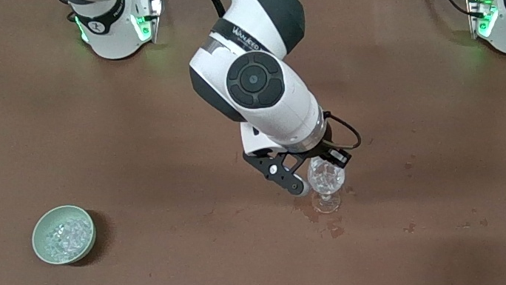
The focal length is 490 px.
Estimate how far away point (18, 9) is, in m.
1.360
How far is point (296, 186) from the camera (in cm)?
73.7
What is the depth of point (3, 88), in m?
1.275
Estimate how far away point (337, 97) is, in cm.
123.5
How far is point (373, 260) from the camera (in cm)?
109.0
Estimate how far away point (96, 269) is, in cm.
110.0
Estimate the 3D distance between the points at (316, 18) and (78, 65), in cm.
65.1
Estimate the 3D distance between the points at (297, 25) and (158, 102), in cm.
72.3
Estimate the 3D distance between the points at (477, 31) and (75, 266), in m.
1.160
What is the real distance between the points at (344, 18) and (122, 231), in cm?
79.5
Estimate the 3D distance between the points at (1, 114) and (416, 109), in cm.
106.2
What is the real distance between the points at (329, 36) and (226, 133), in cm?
38.4
